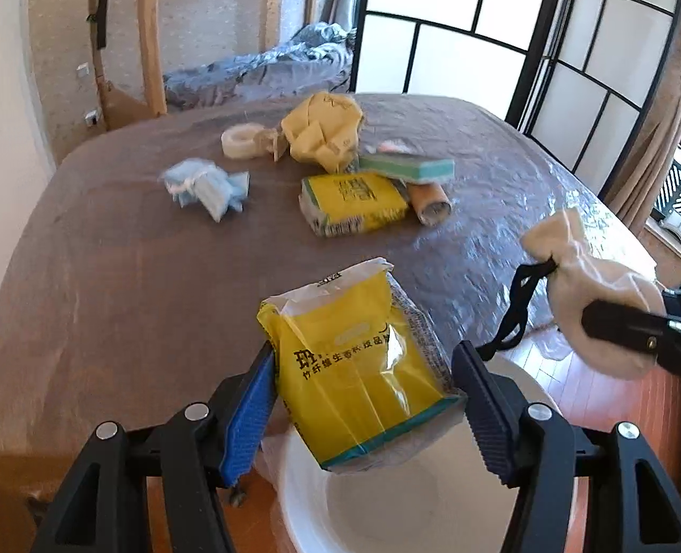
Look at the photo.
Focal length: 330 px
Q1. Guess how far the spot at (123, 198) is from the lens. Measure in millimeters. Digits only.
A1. 259

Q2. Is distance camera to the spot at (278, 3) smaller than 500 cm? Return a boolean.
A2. True

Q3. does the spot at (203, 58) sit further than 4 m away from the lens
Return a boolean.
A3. False

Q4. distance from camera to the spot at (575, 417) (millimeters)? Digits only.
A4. 159

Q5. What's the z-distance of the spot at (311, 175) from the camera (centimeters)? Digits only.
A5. 29.3

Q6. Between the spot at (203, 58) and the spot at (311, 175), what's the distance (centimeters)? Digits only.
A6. 274.0

